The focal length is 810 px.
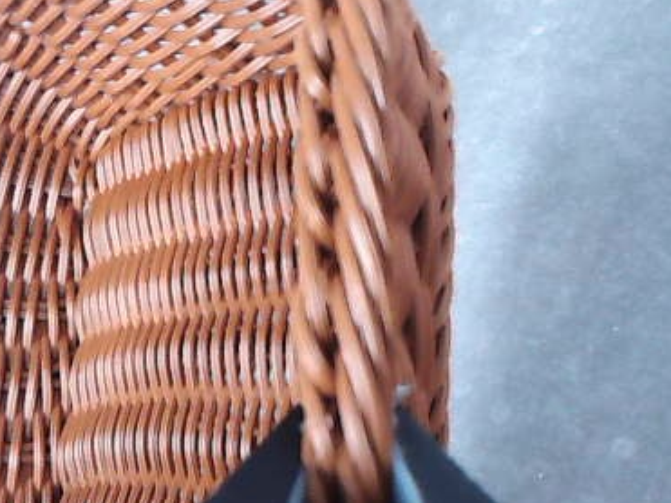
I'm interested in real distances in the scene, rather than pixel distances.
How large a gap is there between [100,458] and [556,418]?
9.23 inches

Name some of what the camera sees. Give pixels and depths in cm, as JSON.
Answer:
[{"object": "wicker basket", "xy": [127, 250], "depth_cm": 26.2}]

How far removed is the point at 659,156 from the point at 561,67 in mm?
88

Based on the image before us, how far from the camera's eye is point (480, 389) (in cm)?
41.9

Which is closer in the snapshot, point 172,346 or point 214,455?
point 214,455

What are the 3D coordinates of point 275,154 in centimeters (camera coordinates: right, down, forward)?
(-1.7, -2.7, 23.0)

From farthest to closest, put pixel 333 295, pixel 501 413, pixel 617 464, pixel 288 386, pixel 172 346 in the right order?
pixel 501 413
pixel 617 464
pixel 172 346
pixel 288 386
pixel 333 295

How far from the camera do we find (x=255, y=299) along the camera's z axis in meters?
0.220

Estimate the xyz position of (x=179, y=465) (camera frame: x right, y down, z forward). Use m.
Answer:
(-0.042, 0.058, 0.222)

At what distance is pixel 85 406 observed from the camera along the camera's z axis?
0.258 metres

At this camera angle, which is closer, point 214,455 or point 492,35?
point 214,455

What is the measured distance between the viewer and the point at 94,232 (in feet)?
0.905

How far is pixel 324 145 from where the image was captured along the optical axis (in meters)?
0.123

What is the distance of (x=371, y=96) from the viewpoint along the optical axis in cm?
12.2

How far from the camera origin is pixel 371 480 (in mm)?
110

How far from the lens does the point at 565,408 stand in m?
0.396

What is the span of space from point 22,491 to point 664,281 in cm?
30.5
